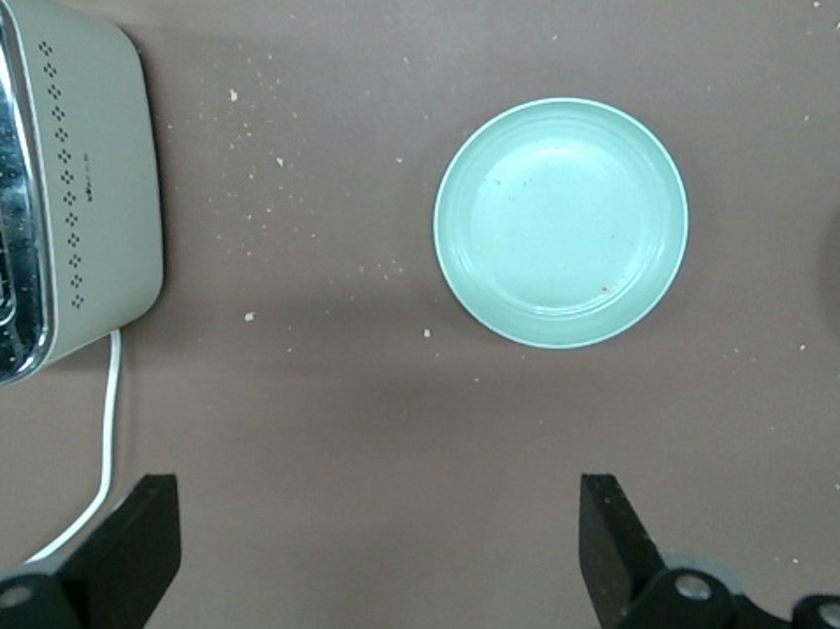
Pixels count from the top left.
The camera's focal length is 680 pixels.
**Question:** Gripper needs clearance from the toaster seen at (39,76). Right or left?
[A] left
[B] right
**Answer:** B

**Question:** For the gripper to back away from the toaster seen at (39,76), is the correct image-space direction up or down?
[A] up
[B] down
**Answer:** B

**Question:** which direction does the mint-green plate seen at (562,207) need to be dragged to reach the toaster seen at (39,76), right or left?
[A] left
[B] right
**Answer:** A

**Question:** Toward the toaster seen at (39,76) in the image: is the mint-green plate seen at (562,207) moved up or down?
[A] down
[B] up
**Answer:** B

